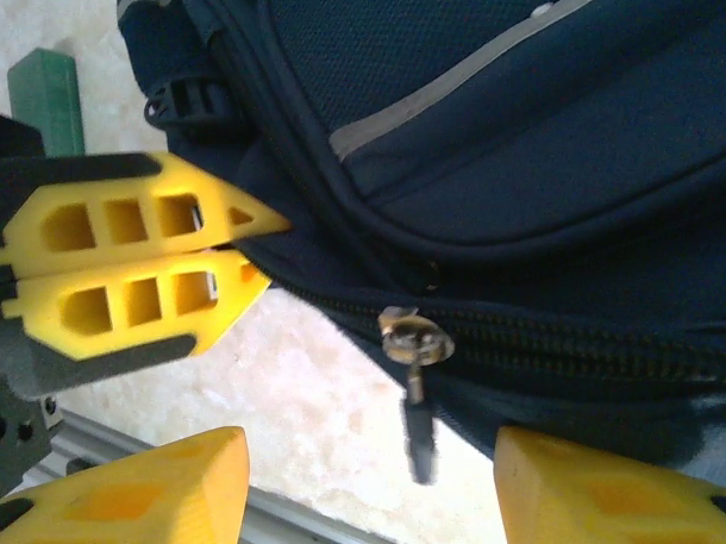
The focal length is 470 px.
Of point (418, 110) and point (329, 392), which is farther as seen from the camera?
point (329, 392)

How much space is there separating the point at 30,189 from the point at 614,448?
12.6 centimetres

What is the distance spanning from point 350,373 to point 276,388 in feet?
0.200

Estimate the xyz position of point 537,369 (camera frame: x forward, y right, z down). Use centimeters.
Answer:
(7.9, 3.0, 1.7)

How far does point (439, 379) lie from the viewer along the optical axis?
9.0 centimetres

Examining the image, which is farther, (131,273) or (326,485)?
(326,485)

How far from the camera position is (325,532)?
0.963 feet

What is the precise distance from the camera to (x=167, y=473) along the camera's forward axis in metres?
0.071

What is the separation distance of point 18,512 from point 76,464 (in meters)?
0.468

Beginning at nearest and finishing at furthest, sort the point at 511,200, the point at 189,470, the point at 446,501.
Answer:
the point at 189,470
the point at 511,200
the point at 446,501

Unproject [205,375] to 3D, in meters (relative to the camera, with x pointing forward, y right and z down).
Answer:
(0.342, -0.115, 0.076)

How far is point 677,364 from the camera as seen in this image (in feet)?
0.214

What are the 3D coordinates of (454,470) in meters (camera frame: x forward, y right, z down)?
(0.242, 0.047, 0.103)

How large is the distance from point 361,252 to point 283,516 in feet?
0.852

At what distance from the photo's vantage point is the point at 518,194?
0.347ft

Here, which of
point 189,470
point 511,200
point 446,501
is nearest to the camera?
point 189,470

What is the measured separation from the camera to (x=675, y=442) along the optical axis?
7.2 cm

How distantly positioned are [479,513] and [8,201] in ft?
0.774

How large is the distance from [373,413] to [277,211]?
165mm

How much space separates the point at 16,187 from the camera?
0.330 ft

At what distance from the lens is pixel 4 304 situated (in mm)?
100

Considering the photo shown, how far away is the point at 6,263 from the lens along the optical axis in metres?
0.099

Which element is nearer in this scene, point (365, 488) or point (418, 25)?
point (418, 25)
